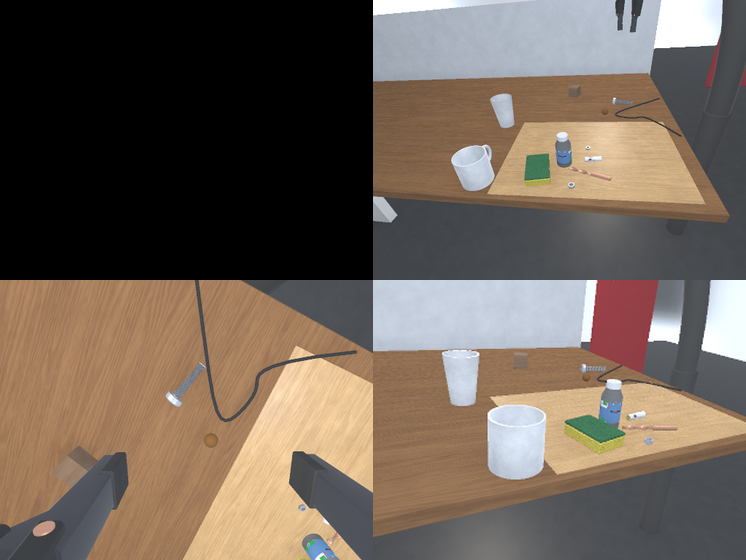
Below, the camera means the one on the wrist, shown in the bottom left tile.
lens-to-ball at (210, 440) distance ... 0.38 m
gripper translation to the nut at (302, 509) ... Right by 0.23 m, then down by 0.24 m, then forward by 0.30 m
remaining fingertip advance to the bolt at (184, 386) ... 0.27 m
the ball at (210, 440) horizontal offset from tool tip ... Right by 0.03 m
range to the cube at (74, 466) from gripper tips ... 0.33 m
left or right from the gripper to the bolt at (184, 386) ... Left
